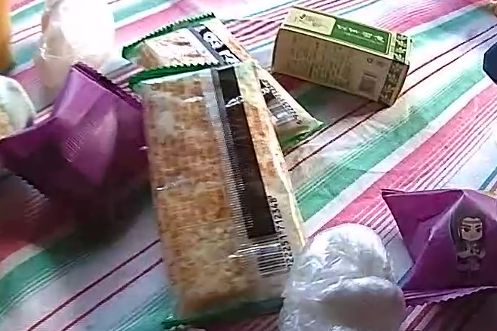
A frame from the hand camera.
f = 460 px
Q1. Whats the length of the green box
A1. Roughly 7.2 cm

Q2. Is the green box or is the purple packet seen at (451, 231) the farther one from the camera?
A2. The green box

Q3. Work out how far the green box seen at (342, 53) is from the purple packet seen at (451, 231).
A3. Roughly 11.8 cm

